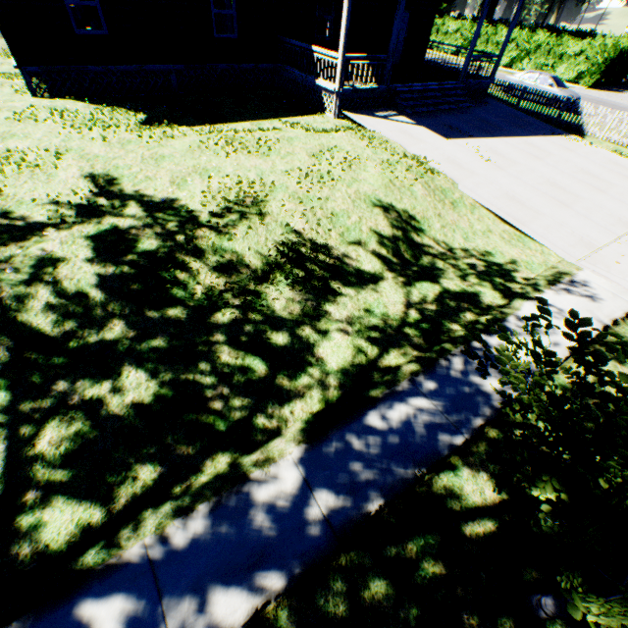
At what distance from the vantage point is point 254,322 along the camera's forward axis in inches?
223

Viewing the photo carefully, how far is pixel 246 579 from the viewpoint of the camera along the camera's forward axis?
3.22m

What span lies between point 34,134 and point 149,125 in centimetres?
319

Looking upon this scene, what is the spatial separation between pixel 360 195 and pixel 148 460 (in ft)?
23.8

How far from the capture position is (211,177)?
26.2ft

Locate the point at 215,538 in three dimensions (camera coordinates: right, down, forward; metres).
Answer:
(-1.08, 2.45, 3.44)

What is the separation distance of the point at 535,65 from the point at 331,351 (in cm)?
3936

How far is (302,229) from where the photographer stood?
711cm

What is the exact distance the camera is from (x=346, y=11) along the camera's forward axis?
10.7 m

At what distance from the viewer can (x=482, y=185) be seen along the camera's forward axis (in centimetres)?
1010

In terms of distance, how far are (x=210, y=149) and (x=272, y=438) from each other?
8.28 m

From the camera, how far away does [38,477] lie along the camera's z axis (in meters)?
3.77

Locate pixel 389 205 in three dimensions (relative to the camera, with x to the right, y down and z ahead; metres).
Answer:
(1.94, -2.80, 8.10)

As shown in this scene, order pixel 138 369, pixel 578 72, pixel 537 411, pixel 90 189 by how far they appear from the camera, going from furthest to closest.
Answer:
pixel 578 72, pixel 90 189, pixel 138 369, pixel 537 411

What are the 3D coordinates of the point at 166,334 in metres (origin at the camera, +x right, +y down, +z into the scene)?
(-2.48, 0.34, 5.27)

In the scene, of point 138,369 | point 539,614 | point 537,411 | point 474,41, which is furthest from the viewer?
point 474,41

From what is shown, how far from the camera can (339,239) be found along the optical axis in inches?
284

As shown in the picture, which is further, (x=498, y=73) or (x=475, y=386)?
(x=498, y=73)

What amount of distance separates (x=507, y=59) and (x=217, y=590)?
1727 inches

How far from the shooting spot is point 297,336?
5.59m

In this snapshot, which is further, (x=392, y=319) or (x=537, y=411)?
(x=392, y=319)

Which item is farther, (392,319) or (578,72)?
(578,72)

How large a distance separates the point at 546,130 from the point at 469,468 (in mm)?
17360
